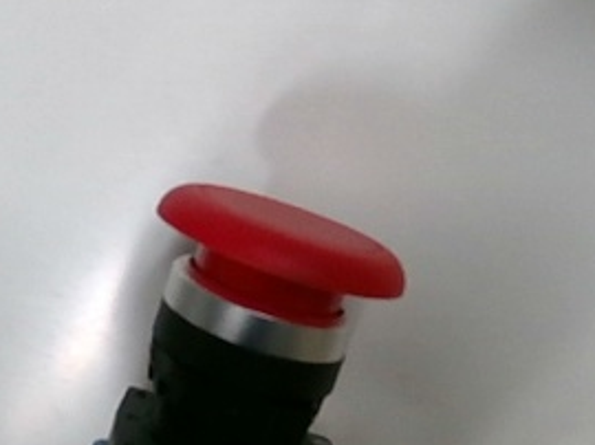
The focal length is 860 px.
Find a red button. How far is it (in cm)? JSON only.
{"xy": [280, 247], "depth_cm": 12.1}
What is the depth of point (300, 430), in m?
0.128
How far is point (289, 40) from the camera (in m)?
0.157
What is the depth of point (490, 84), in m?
0.153
